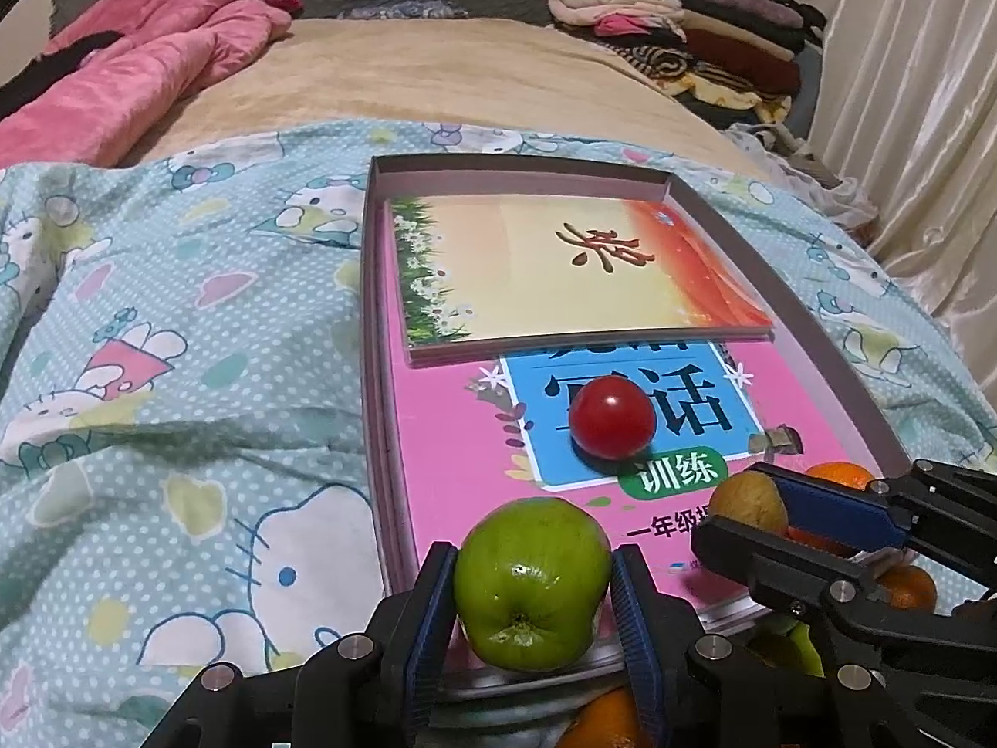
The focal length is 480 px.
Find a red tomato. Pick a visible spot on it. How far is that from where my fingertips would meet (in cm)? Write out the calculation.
Where the fingertips would meet: at (538, 557), depth: about 13.1 cm
Red tomato: at (612, 418), depth: about 16.6 cm
Forward = object depth - fingertip depth = 16.6 - 13.1 = 3.5 cm
Right of the fingertips: about 2.6 cm
Down from the fingertips: about -4.0 cm
Total distance = sqrt(forward^2 + right^2 + down^2) = sqrt(3.5^2 + 2.6^2 + (-4.0)^2) = 5.9 cm
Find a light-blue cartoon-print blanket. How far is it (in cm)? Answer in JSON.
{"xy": [147, 384], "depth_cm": 15.0}
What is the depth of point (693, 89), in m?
1.18
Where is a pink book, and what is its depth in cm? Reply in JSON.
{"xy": [442, 462], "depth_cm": 17.0}
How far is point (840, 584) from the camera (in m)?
0.10
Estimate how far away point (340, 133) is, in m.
0.31
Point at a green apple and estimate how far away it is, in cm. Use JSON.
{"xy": [530, 588], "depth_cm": 9.9}
